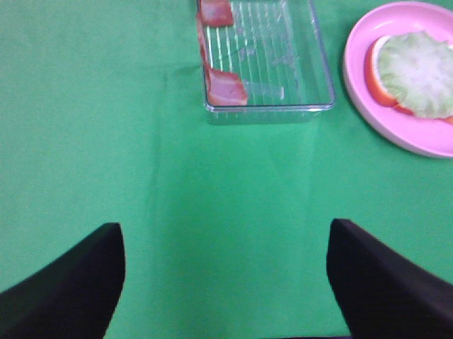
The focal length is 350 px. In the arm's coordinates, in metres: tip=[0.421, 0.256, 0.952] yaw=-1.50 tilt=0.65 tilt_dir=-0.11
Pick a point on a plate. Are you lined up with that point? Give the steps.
Plate: at (425, 137)
Going straight down, the gripper lands at: (187, 250)
Error right in the picture ≈ 0.269 m
Error up in the picture ≈ 0.127 m
Picture right, in the arm's axes = (cos(yaw), sin(yaw)) = (cos(-1.50), sin(-1.50)) = (0.071, -0.997)
Picture up, in the arm's axes = (-sin(yaw), cos(yaw)) = (0.997, 0.071)
Move = error right × picture right + error up × picture up = 0.269 × (0.071, -0.997) + 0.127 × (0.997, 0.071) = (0.146, -0.259) m
Goal = tip + move = (0.421, 0.256) + (0.146, -0.259) = (0.567, -0.003) m
Length of the move = √(0.146² + (-0.259)²) = 0.297 m
Lined up (within 0.02 m)? 0.297 ≥ 0.02, so no
